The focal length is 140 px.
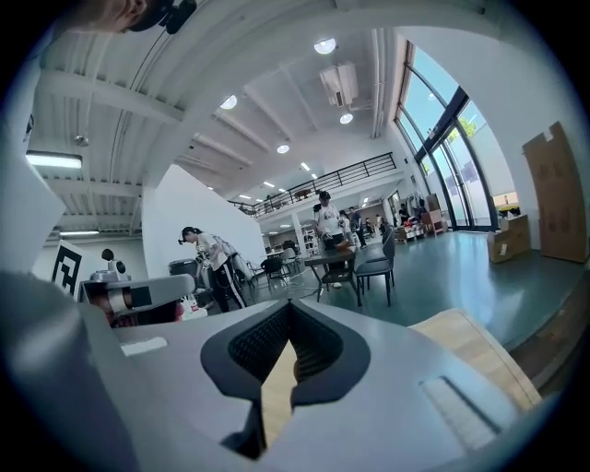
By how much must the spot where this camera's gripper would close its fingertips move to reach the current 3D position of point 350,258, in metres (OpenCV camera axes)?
(0.625, 0.223, 1.330)

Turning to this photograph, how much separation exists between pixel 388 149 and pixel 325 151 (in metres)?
2.792

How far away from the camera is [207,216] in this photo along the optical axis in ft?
11.312

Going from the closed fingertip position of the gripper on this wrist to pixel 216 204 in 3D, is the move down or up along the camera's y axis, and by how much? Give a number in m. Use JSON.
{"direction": "up", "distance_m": 0.933}

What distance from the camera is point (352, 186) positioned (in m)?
5.315

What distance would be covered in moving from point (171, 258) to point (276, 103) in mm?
5842

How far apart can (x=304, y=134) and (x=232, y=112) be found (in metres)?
3.420

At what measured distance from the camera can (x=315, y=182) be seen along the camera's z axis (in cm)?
640.4

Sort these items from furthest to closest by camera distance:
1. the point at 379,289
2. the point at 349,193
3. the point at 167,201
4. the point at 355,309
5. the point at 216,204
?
the point at 349,193 > the point at 216,204 > the point at 167,201 > the point at 379,289 > the point at 355,309

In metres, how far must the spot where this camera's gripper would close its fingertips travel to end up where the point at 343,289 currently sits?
2.217

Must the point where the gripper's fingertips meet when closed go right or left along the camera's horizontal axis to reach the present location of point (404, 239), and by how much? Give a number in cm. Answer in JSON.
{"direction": "right", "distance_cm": 355.0}

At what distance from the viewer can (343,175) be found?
5671 mm

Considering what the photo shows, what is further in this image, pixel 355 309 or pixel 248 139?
pixel 248 139

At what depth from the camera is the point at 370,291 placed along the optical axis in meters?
1.660

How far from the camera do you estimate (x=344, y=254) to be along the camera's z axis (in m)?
1.464

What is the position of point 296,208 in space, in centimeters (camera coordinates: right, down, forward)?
(12.9, -112.2, 637.6)

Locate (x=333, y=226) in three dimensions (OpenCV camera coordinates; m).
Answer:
(0.671, -0.115, 2.313)

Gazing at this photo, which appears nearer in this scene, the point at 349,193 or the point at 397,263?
the point at 397,263

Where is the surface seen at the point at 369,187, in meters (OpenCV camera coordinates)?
(3.044, -1.833, 5.084)

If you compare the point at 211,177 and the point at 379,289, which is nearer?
the point at 379,289

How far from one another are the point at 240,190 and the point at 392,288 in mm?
8434

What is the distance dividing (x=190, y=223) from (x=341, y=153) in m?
6.333

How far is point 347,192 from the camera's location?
5.454 m

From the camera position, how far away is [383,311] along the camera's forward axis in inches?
45.89

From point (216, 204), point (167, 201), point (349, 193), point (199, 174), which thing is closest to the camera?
point (167, 201)

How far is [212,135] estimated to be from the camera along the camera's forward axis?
16.060 ft

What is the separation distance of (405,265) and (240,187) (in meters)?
8.424
